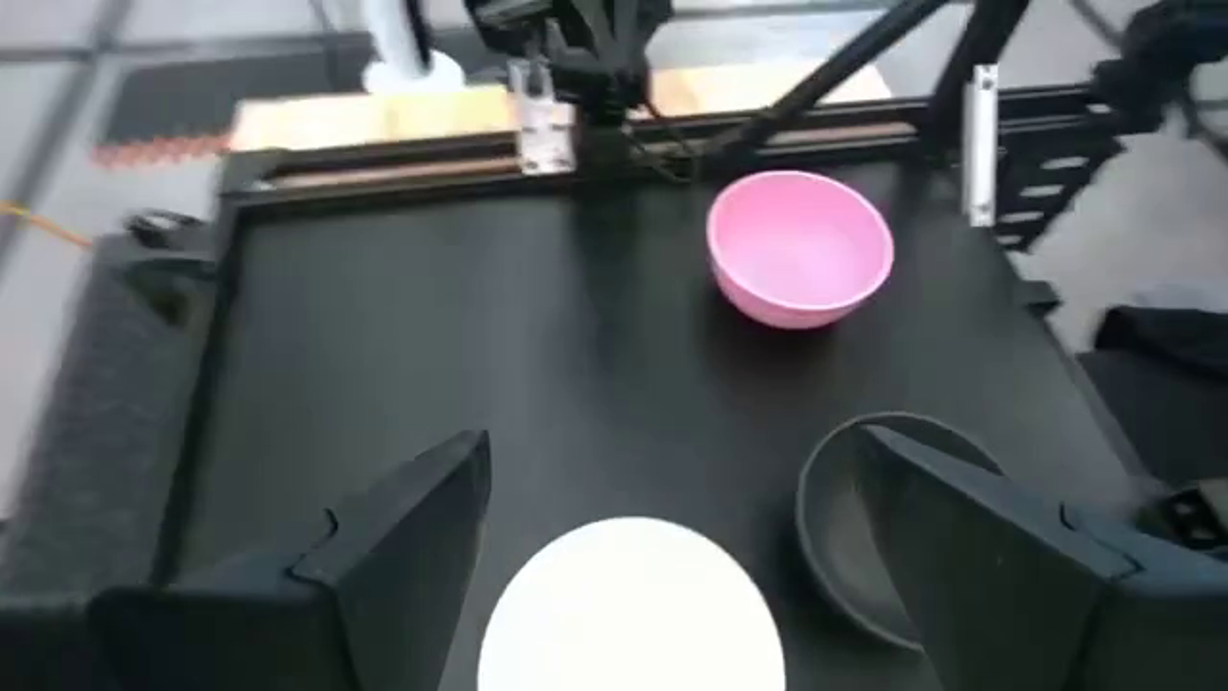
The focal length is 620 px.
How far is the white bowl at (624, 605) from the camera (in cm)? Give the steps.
True size ≈ 14.0 cm
Edge pixels: (497, 603), (766, 603)
Apparent size = 766 - 497 = 269 px
Depth = focal length × true size / apparent size = 620 × 14.0 / 269 = 32.3 cm
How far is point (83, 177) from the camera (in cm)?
187.0
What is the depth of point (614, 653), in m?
0.31
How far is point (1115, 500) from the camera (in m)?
0.47
